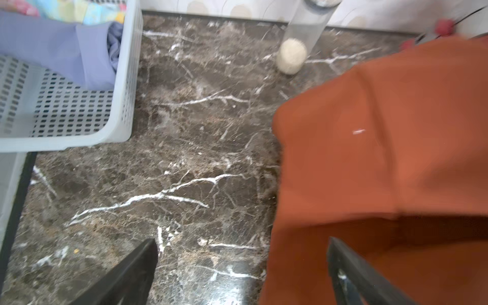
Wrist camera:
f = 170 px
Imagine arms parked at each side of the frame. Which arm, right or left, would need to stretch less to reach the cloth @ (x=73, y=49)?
Left

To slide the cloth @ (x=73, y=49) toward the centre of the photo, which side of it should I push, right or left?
Left

